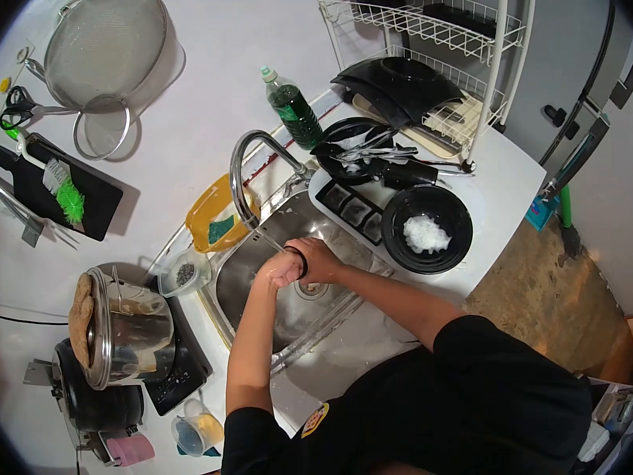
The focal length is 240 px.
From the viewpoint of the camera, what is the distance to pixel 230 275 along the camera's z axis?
745 mm

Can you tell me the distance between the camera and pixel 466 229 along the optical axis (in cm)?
37.9

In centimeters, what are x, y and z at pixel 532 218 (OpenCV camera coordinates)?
(133.3, -10.7, 105.8)

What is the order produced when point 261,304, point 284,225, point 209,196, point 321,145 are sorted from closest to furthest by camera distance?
point 261,304
point 321,145
point 209,196
point 284,225

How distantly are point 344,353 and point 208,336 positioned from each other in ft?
1.159

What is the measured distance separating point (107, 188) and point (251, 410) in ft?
1.588

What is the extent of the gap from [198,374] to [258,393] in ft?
0.862

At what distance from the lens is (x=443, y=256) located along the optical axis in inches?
15.78

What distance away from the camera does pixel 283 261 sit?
477mm

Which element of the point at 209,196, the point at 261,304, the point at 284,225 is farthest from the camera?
the point at 284,225

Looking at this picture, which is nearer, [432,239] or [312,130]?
[432,239]

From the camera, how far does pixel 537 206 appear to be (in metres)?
1.036

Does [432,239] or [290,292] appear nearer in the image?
[432,239]

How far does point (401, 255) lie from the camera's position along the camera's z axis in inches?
16.32

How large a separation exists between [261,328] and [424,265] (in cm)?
30.3

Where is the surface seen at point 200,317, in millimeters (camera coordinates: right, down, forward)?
(-311, 215, 577)

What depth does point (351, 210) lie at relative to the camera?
512 millimetres

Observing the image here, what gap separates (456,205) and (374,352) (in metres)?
0.317

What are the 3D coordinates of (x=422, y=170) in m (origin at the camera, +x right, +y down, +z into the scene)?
(0.210, -0.132, 0.436)

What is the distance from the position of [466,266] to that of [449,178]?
7.67 inches

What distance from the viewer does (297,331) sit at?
65.3 centimetres

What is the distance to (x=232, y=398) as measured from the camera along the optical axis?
0.978 feet
